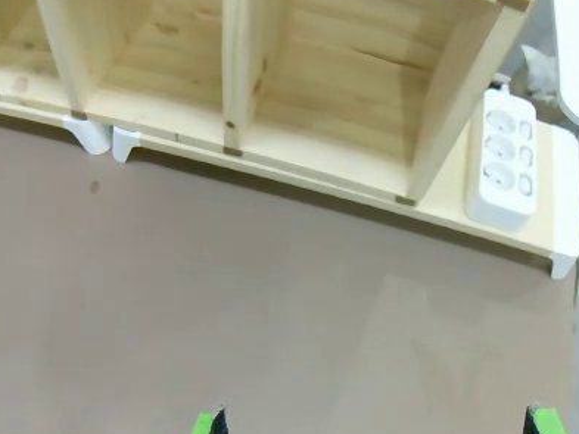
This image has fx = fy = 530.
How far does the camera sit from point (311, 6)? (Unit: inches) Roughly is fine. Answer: 23 in.
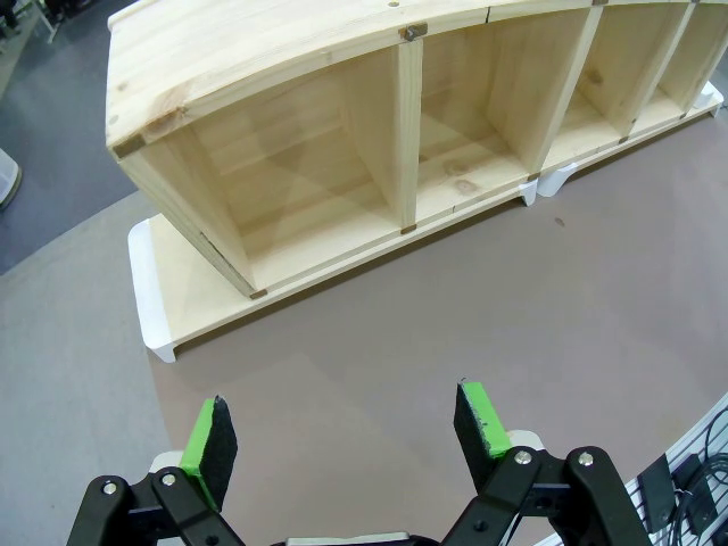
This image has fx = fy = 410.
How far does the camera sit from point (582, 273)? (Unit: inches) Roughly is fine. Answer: 20 in.
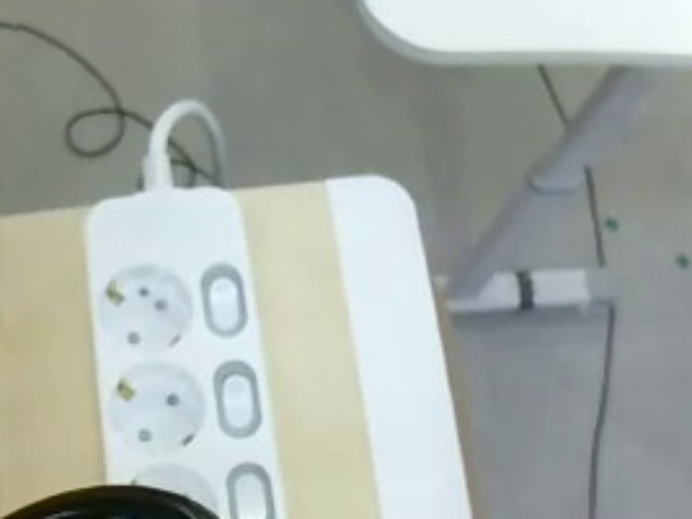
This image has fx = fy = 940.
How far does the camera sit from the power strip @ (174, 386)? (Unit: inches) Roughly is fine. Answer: 14 in.
